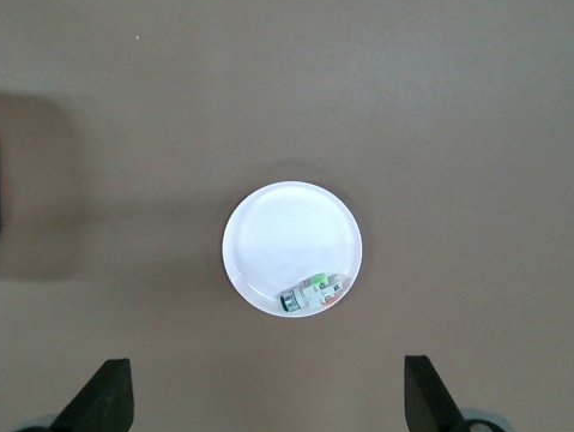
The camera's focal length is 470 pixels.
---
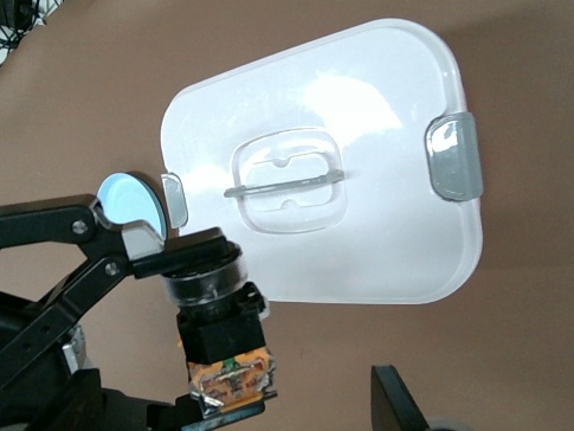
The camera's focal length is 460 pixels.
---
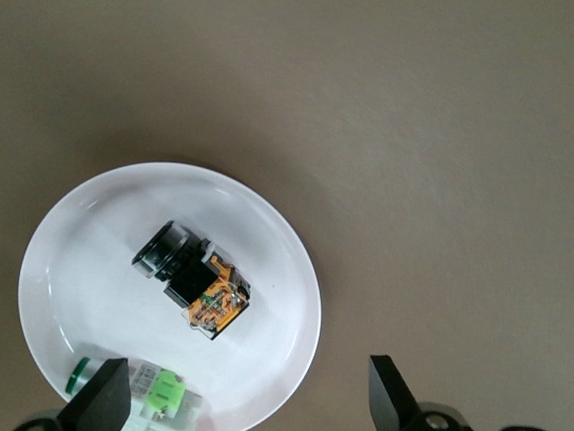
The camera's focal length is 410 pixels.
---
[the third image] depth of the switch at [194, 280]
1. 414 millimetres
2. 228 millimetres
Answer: 2
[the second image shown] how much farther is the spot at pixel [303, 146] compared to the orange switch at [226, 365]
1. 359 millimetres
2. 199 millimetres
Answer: 2
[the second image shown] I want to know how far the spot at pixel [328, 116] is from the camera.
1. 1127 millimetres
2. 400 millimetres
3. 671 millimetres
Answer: 2
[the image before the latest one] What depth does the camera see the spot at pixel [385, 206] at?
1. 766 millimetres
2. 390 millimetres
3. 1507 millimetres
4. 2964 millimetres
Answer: 2
